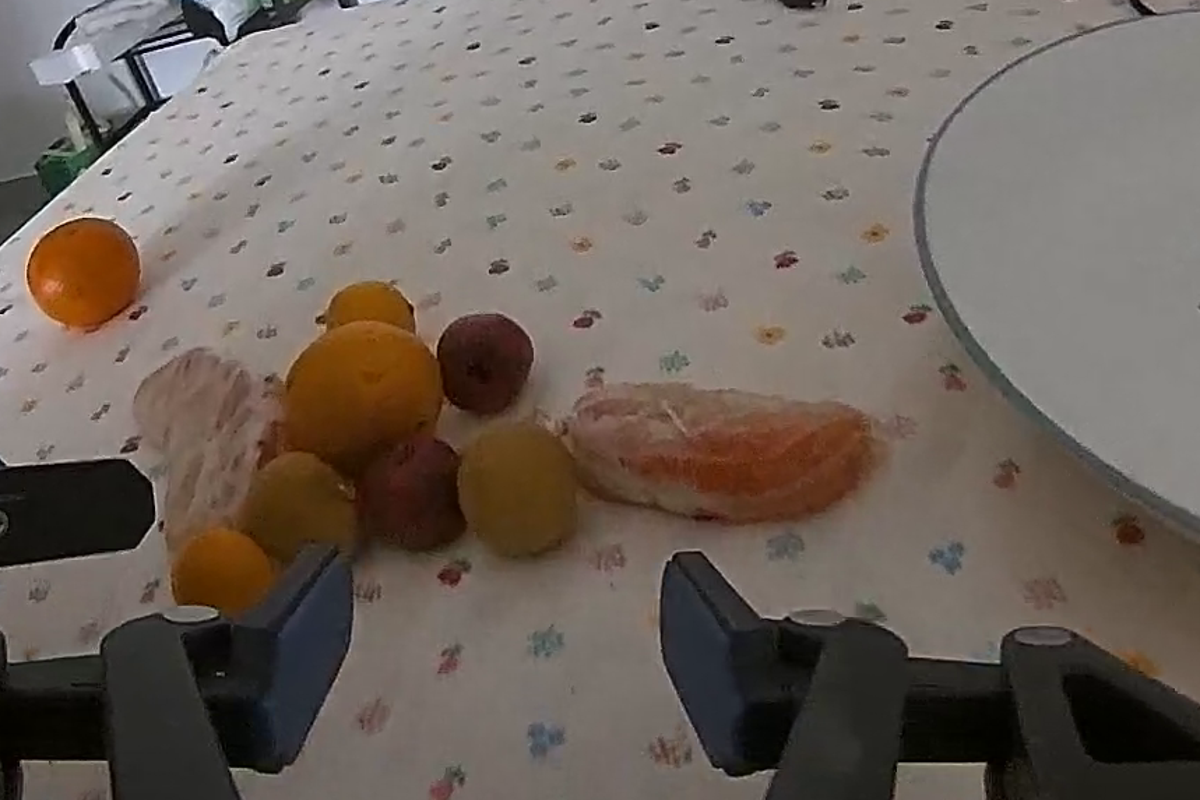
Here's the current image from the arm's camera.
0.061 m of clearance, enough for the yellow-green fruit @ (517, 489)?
yes
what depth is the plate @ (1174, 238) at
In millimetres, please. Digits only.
222
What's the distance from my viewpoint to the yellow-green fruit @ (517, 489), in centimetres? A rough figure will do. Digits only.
21
